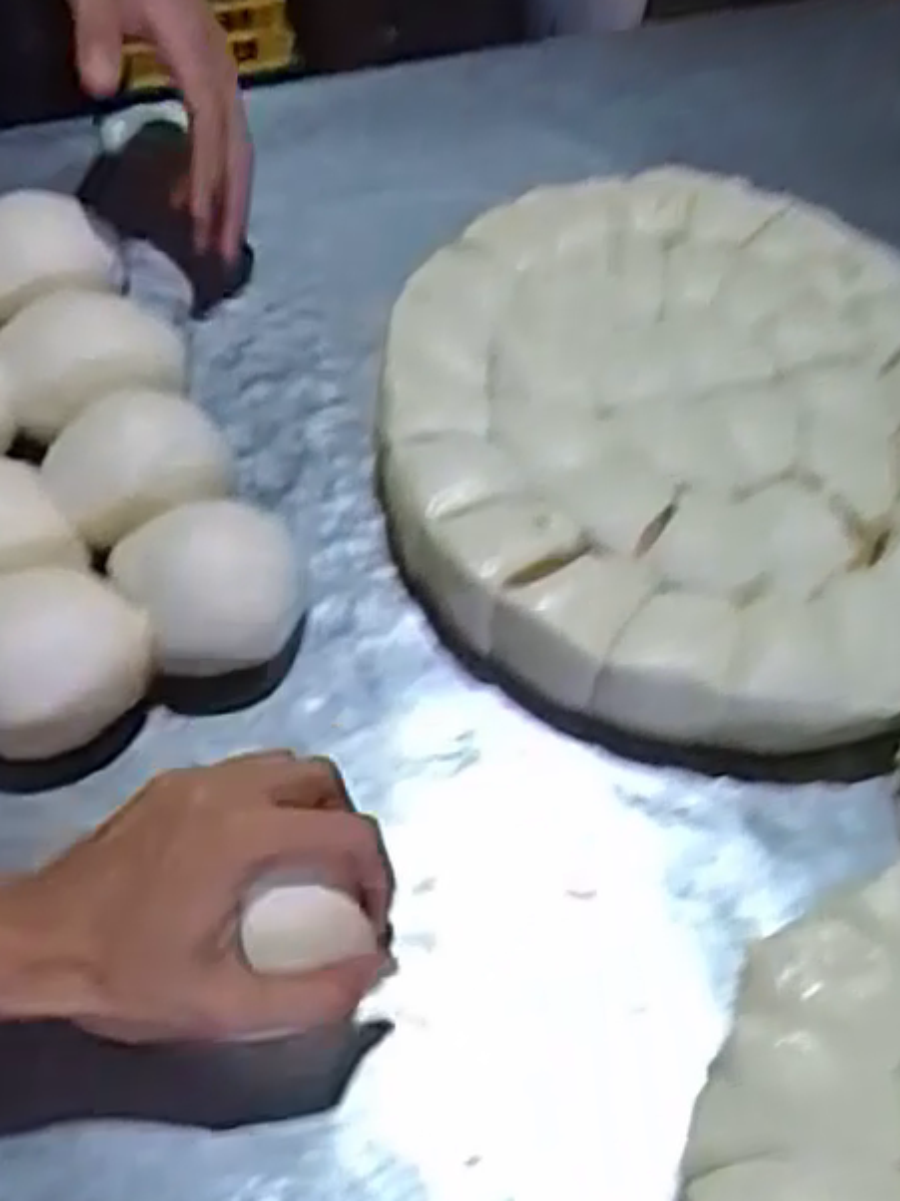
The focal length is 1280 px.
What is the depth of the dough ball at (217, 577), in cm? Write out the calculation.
Edge pixels: (109, 577), (302, 578)
Real size ≈ 8.2 cm
Size in pixels = √((302 - 109)² + (578 - 577)²) = 193 px
Distance from the camera = focal length · real size / size in pixels = 1280 · 8.2 / 193 = 54.4 cm
